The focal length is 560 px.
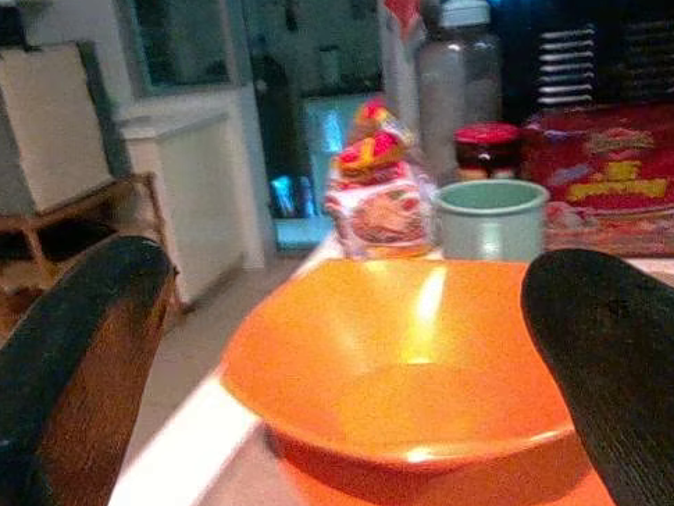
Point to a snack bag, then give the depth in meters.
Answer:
[381,196], 0.517 meters

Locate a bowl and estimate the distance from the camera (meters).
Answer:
(399,374), 0.332 meters

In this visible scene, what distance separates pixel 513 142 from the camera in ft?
1.722

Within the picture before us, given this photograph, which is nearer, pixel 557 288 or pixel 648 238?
pixel 557 288

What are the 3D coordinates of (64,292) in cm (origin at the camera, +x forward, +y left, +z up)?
(7.4, 3.6, -0.5)

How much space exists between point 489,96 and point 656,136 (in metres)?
0.179

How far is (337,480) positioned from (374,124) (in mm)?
346

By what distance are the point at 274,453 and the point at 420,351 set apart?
4.05 inches

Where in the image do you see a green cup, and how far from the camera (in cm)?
(488, 217), 39.9 cm

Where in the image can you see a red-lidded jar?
(484, 152)

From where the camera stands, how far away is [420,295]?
34.8 cm

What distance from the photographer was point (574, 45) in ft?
2.033

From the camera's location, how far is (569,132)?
46.3 cm

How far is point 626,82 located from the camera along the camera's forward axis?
0.615 meters

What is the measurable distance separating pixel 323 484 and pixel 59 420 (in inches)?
8.48

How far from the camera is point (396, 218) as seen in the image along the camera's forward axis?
51.7 cm

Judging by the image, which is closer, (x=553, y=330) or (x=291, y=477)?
(x=553, y=330)

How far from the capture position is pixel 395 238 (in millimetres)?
521

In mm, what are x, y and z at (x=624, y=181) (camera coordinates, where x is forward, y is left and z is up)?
(457, -228, 57)

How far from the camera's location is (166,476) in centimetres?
29.4

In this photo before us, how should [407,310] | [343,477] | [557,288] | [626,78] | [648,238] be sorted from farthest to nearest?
[626,78] > [648,238] > [407,310] > [343,477] > [557,288]

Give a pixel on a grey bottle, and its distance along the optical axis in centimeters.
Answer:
(460,68), 57.0 centimeters
